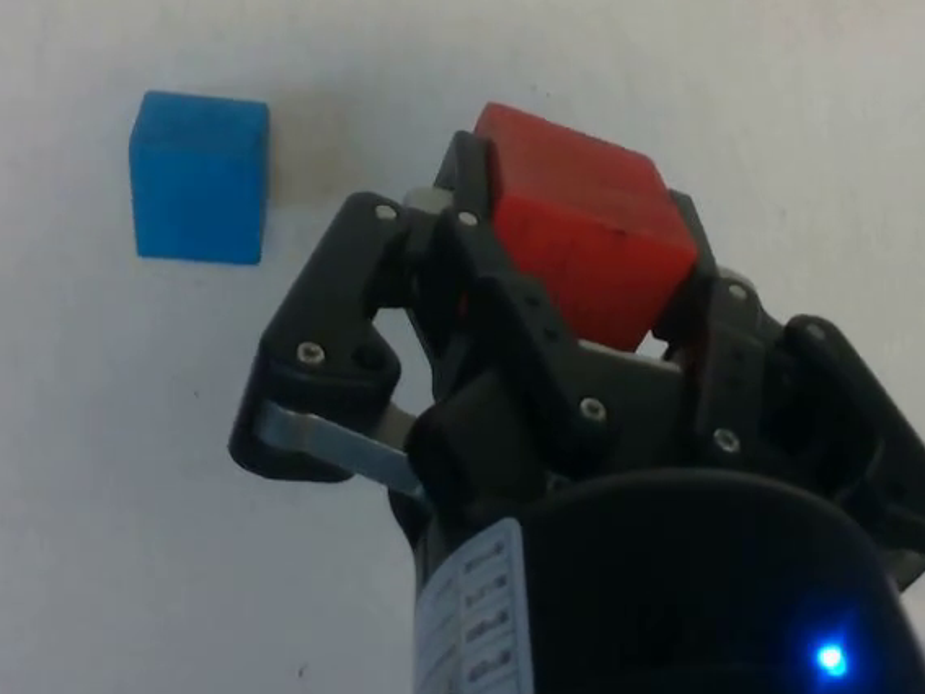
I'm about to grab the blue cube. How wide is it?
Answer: Something like 5.2 cm.
